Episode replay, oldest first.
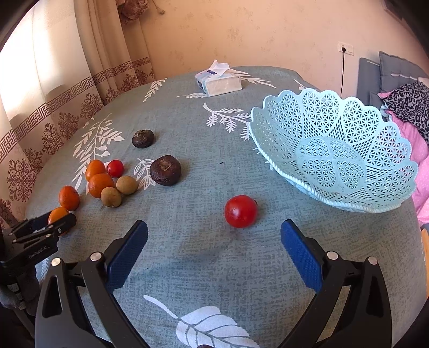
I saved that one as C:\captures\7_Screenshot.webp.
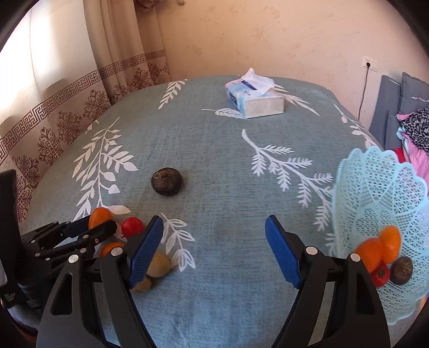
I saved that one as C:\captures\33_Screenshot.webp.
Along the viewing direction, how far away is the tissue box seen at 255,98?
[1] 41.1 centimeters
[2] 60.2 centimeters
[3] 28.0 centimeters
[3]

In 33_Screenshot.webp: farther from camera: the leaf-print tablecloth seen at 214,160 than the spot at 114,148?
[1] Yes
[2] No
[2]

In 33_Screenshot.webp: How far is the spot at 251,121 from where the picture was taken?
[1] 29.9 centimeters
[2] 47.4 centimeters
[1]

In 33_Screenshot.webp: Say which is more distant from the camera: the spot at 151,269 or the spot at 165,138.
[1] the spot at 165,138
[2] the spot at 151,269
[1]

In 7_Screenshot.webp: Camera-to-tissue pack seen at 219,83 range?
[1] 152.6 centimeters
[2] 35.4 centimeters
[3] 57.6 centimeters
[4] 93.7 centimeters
[2]

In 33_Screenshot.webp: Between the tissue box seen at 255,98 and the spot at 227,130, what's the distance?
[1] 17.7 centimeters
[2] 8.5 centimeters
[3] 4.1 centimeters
[2]

